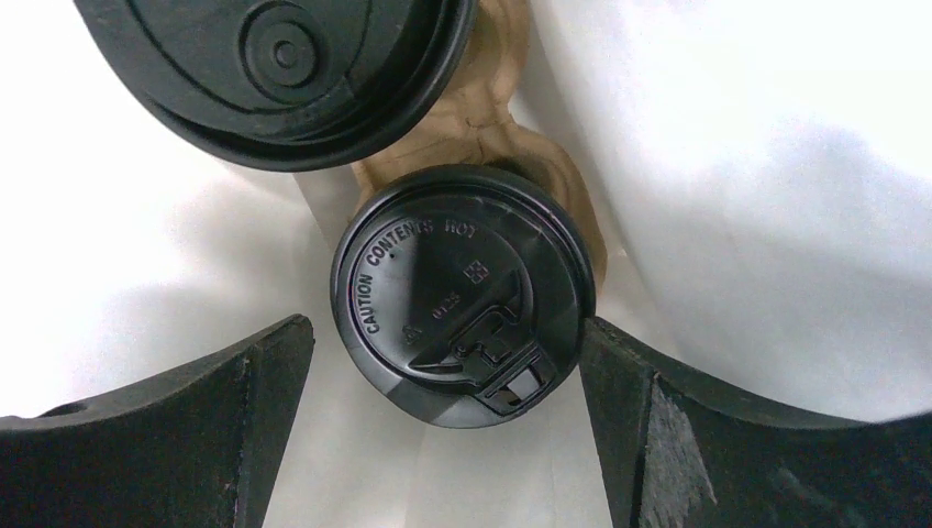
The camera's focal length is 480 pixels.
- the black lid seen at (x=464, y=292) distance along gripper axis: 0.5 cm.
